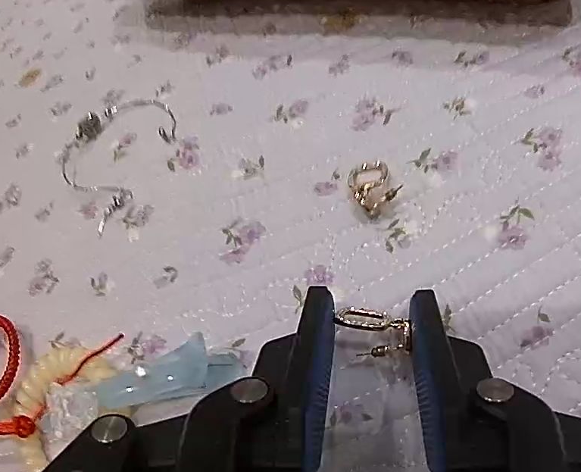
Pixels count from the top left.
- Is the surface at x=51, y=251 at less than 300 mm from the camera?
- yes
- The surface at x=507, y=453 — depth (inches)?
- 2.5 in
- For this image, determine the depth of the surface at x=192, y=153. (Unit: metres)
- 0.194 m
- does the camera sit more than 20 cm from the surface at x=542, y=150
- no
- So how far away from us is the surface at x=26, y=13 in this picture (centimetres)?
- 35.5 cm
